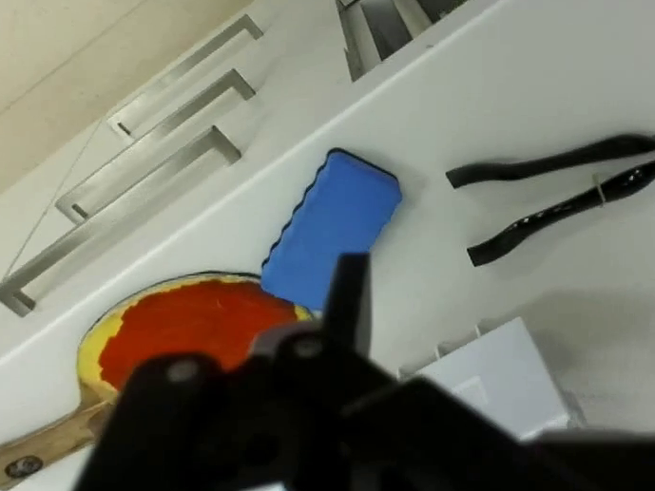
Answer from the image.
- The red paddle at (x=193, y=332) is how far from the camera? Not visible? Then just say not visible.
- 48.1 cm
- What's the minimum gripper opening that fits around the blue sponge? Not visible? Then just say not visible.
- 5.4 cm
